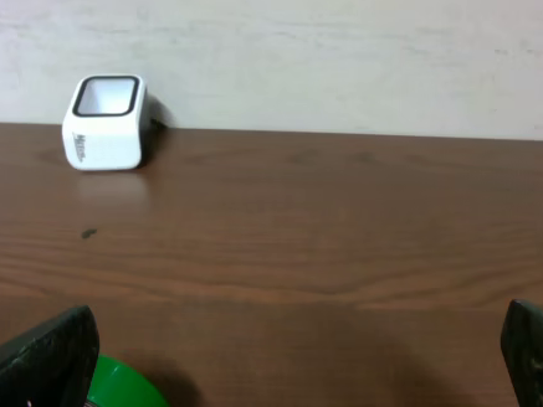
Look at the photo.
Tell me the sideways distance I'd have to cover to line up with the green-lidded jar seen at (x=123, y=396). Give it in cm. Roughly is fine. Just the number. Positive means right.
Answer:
-8
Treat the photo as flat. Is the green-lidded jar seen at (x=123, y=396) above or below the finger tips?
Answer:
below
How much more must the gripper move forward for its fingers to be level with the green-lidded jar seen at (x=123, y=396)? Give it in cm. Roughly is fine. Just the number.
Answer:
6
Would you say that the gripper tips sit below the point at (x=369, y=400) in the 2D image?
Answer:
no
